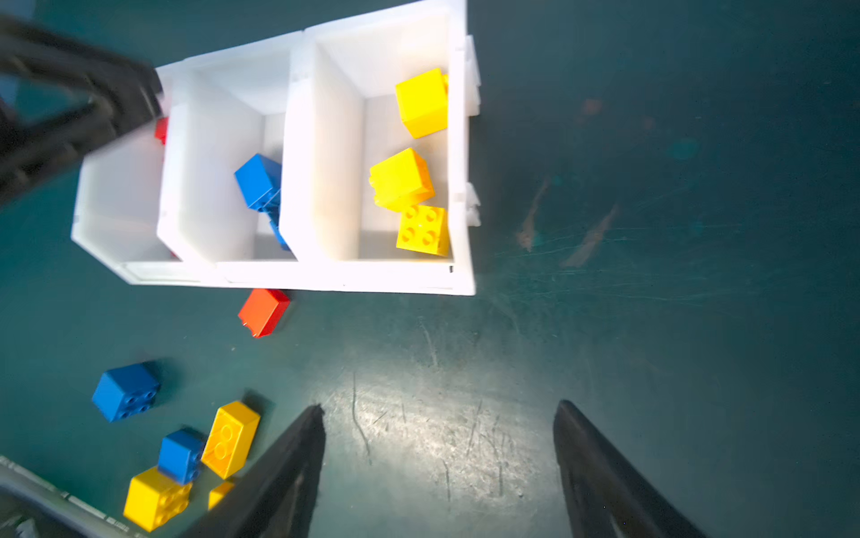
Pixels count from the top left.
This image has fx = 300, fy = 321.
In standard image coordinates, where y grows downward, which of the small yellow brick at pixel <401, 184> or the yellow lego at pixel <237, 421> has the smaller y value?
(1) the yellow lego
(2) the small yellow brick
(2)
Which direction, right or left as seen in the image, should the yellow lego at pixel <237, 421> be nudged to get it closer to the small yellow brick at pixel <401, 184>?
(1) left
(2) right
(2)
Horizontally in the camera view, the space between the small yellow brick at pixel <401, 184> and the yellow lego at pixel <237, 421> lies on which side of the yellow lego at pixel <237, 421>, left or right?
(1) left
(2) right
(2)
